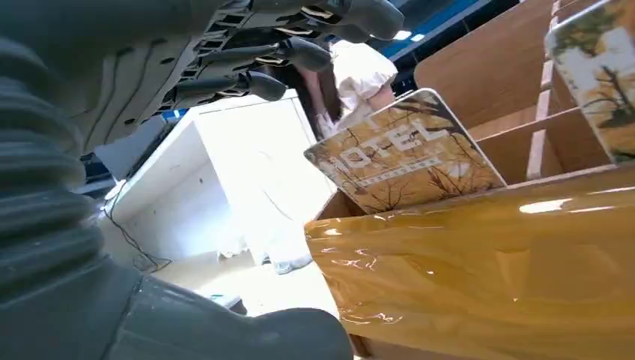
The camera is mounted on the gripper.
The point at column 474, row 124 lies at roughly 21.7 cm from the camera.
